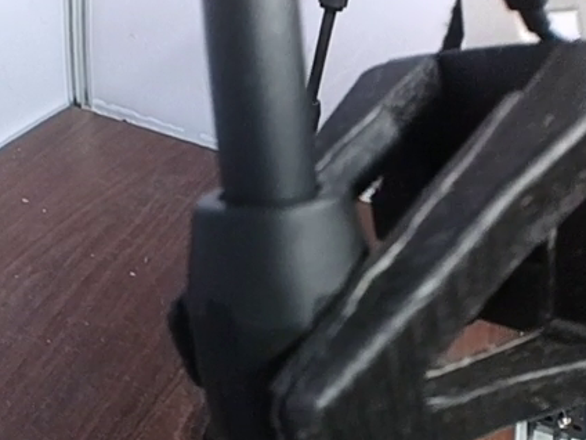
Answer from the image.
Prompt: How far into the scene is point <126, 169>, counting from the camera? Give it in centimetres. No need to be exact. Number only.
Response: 56

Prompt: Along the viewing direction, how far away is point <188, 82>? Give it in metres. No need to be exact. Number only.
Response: 0.66

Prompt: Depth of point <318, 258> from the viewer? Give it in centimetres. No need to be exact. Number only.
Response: 5

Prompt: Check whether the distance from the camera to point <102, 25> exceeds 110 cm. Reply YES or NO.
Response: NO

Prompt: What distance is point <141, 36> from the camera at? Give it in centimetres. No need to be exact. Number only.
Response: 64

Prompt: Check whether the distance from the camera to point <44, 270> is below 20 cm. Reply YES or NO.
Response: NO

